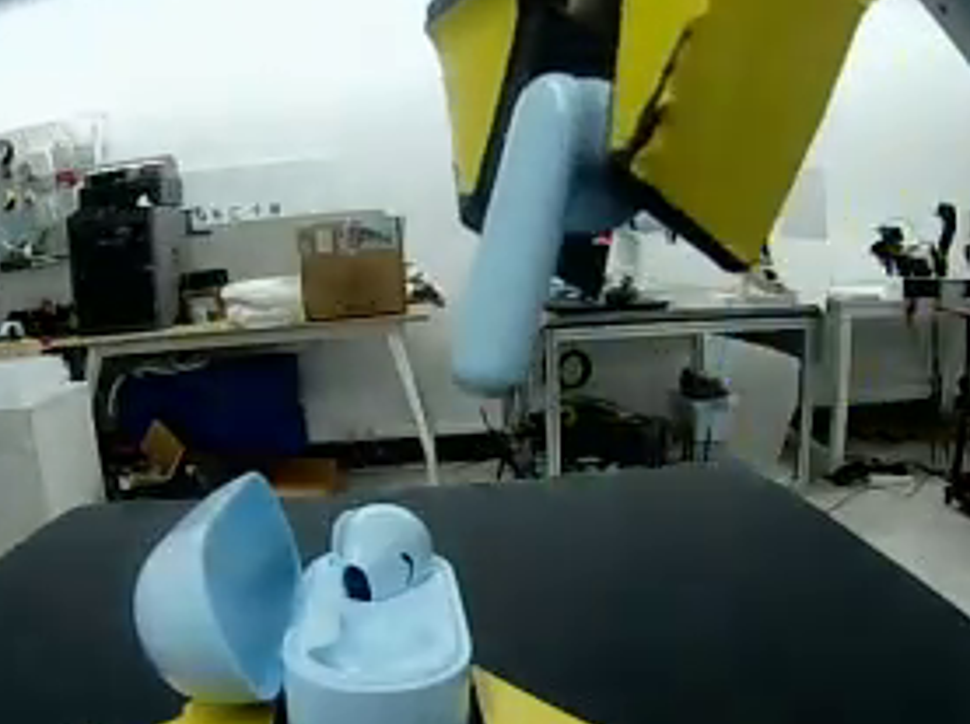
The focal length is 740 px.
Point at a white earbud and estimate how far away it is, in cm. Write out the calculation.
Position in the image: (383, 547)
Edge pixels: (339, 562), (430, 535)
Size in the image = √((430 − 339)² + (562 − 535)²) = 95 px
True size ≈ 1.4 cm
Depth = focal length × true size / size in the image = 740 × 1.4 / 95 = 10.9 cm
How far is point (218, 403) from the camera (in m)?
2.70
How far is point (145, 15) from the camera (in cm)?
291.2
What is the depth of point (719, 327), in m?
2.21
